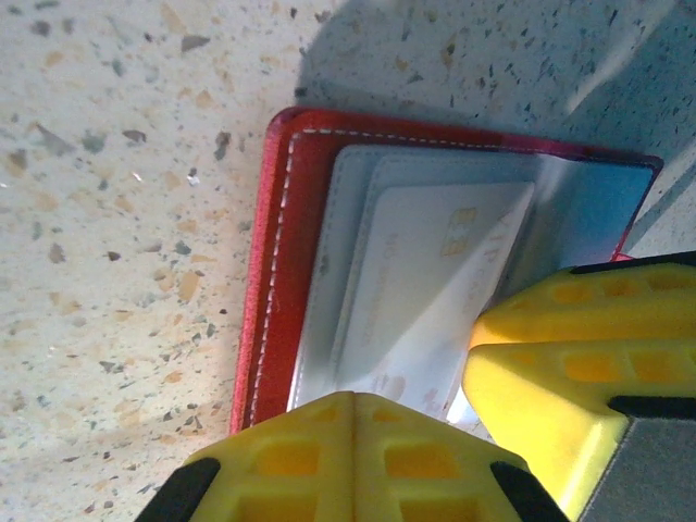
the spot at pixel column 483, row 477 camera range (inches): 2
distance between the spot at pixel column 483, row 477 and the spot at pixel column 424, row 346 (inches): 2
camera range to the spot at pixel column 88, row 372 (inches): 3
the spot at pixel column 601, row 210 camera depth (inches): 6
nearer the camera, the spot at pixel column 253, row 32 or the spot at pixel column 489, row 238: spot at pixel column 253, row 32
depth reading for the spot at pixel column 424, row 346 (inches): 4
